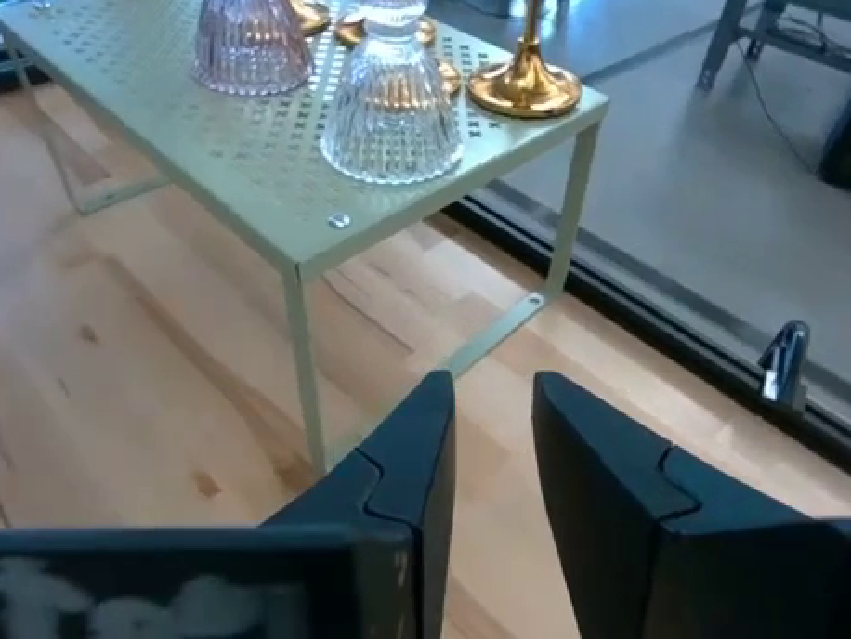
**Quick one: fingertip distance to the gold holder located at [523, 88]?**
Estimated at 26.3 centimeters.

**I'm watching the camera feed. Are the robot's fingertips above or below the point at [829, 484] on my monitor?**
In the camera image, the robot's fingertips are above the point at [829, 484].

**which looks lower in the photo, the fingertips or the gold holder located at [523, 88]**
The fingertips are lower in the photo.

